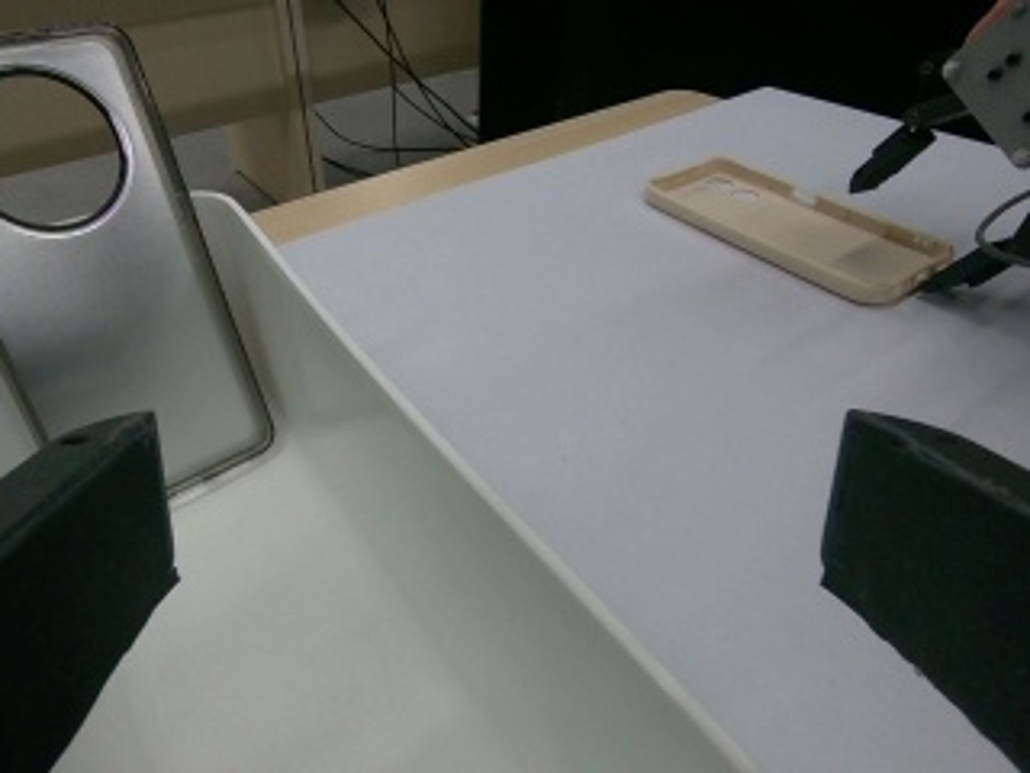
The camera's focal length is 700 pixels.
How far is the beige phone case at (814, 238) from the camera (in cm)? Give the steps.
Real size ≈ 17.4 cm
Opposite edges: (650, 177), (924, 280)
Apparent size = √((924 - 650)² + (280 - 177)²) = 293 px
Distance from the camera = focal length · real size / apparent size = 700 · 17.4 / 293 = 41.6 cm
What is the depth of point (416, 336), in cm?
35.2
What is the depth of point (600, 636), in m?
0.123
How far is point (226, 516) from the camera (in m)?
0.263
